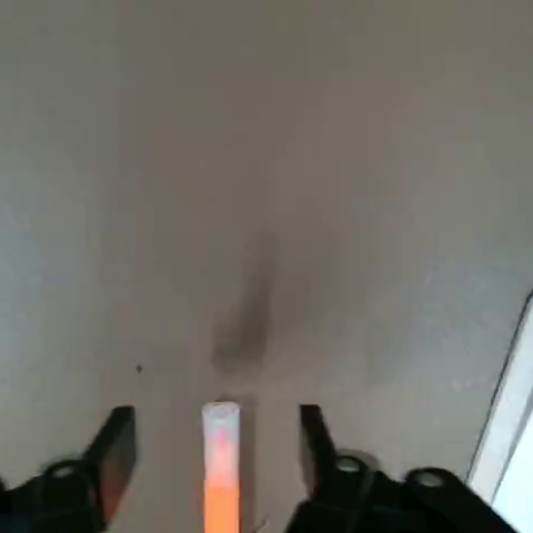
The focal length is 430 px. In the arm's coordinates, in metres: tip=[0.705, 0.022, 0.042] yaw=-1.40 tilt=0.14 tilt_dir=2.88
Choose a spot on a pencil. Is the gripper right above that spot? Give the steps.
Pencil: pixel (217, 471)
Going straight down, the gripper lands at: (227, 378)
Offset right in the image ≈ -0.004 m
Offset up in the image ≈ -0.039 m
Image right, in the arm's axes = (cos(yaw), sin(yaw)) = (cos(-1.40), sin(-1.40)) = (0.170, -0.985)
Image up, in the arm's axes = (-sin(yaw), cos(yaw)) = (0.985, 0.170)
Move = offset right × image right + offset up × image up = -0.004 × (0.170, -0.985) + (-0.039) × (0.985, 0.170) = (-0.039, -0.003) m
Target = tip + move = (0.705, 0.022) + (-0.039, -0.003) = (0.666, 0.019) m
Distance to move = √((-0.039)² + (-0.003)²) = 0.039 m
Lined up (within 0.02 m)? 0.039 ≥ 0.02, so no
